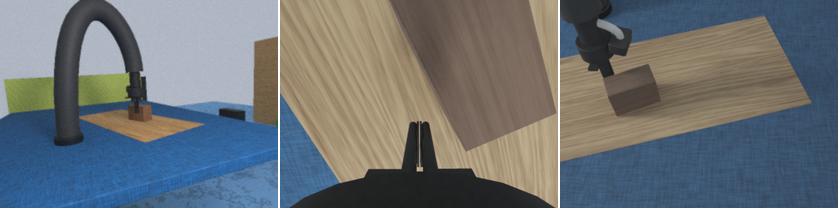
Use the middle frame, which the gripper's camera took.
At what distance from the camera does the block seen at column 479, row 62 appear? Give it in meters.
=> about 0.058 m
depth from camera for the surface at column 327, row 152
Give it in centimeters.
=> about 14.9 cm
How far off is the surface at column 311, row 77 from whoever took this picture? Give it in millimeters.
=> about 125 mm
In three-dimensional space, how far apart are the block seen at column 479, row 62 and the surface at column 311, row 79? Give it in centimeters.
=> about 15.6 cm
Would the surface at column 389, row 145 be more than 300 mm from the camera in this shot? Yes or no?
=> no
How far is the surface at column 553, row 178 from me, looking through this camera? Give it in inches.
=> about 6.3 in
